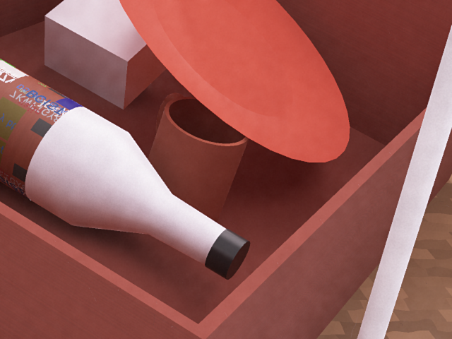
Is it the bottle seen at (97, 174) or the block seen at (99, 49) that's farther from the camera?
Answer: the block
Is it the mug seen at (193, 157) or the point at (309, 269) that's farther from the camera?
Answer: the mug seen at (193, 157)
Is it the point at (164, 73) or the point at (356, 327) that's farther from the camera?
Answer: the point at (164, 73)
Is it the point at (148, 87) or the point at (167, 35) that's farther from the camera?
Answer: the point at (148, 87)
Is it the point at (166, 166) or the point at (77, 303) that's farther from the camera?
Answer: the point at (166, 166)
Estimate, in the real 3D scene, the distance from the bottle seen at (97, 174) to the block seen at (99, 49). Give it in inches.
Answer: 8.0 inches
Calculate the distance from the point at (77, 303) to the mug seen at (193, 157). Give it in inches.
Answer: 12.5 inches
